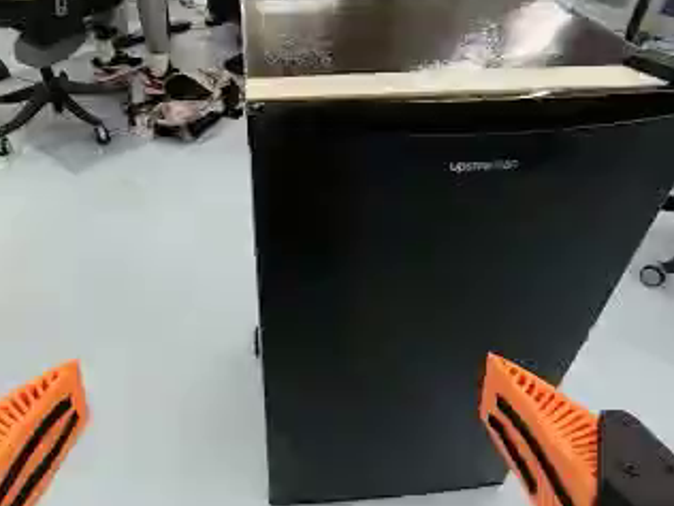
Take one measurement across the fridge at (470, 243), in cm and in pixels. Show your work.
Actual size: about 45.2 cm
Opposite edges: (255, 251), (643, 237)
Size in pixels = sqrt((643 - 255)^2 + (251 - 237)^2) = 388 px
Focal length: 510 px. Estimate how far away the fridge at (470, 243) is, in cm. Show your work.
Distance from the camera = focal length * actual size / size in pixels = 510 * 45.2 / 388 = 59.4 cm
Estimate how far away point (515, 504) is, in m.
0.96
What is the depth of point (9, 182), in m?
1.89
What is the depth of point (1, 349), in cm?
126.9
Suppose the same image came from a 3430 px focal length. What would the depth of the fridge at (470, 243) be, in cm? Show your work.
Distance from the camera = focal length * actual size / size in pixels = 3430 * 45.2 / 388 = 399.6 cm
